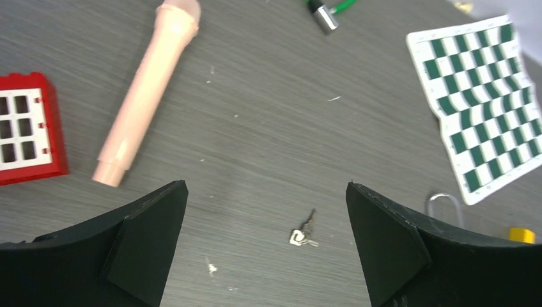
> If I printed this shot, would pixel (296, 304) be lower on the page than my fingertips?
yep
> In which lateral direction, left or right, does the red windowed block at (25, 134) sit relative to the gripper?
left
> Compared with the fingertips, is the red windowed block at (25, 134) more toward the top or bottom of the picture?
top
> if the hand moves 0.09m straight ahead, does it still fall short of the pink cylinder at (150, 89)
yep
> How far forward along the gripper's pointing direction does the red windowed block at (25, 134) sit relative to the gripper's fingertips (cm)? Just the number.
9.3
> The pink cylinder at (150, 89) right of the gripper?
nope
